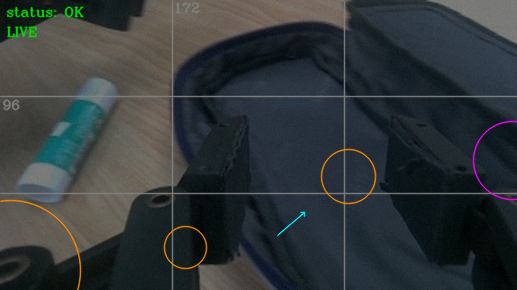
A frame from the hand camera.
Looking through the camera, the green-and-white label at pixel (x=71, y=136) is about 8.6 inches away.
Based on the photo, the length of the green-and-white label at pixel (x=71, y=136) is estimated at 3.9 inches.
